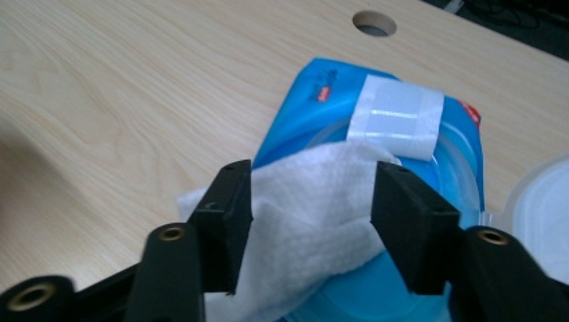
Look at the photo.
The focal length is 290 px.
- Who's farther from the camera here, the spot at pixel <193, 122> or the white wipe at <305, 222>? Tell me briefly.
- The spot at pixel <193, 122> is farther.
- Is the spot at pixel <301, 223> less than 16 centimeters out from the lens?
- Yes.
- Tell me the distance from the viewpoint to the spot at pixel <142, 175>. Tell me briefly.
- I'd estimate 20.2 centimeters.
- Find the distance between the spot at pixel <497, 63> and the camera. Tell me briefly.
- Close to 29.9 centimeters.
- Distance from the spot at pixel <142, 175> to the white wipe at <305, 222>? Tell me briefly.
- Close to 14.5 centimeters.
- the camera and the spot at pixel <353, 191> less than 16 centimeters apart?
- Yes.
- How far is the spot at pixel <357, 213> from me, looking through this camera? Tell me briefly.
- About 11.0 centimeters.
